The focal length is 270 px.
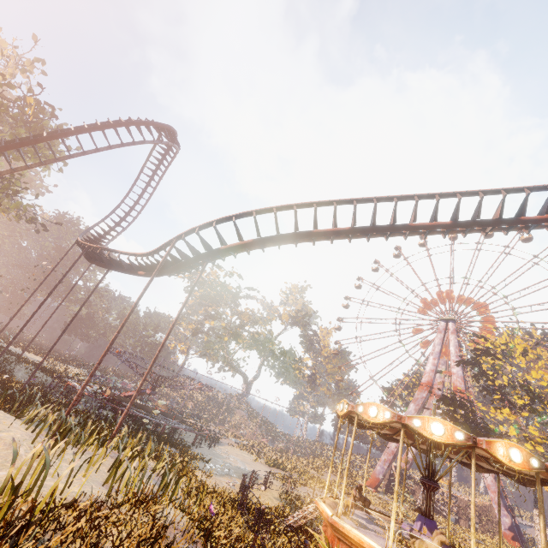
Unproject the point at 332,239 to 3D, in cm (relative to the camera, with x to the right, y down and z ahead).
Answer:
(294, -174, 1374)

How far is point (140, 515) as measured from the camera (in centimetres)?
590

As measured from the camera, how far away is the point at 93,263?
20.2m

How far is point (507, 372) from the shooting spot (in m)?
28.6

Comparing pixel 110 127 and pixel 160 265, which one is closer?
pixel 160 265

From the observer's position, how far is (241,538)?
8445 mm

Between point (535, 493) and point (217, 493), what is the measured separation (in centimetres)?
2887

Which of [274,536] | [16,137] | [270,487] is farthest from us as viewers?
[16,137]

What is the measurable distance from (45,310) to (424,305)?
84.8 m

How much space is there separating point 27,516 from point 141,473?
6.05 metres

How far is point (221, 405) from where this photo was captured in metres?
49.4

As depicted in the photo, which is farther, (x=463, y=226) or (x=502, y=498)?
(x=502, y=498)

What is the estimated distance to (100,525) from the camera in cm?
484

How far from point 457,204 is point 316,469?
30661mm

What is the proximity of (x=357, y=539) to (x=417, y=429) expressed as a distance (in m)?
3.66

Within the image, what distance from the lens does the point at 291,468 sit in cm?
2531

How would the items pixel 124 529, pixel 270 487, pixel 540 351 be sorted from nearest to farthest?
pixel 124 529 < pixel 270 487 < pixel 540 351

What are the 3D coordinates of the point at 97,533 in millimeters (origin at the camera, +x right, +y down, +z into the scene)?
(-3227, 4742, 5000)

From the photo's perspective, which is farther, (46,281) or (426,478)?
(46,281)

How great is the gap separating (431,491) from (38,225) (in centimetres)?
9945

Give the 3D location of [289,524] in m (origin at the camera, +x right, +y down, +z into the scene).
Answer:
(0.64, 10.16, 11.12)

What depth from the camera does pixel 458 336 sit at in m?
44.0

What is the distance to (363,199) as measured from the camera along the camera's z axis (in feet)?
41.5
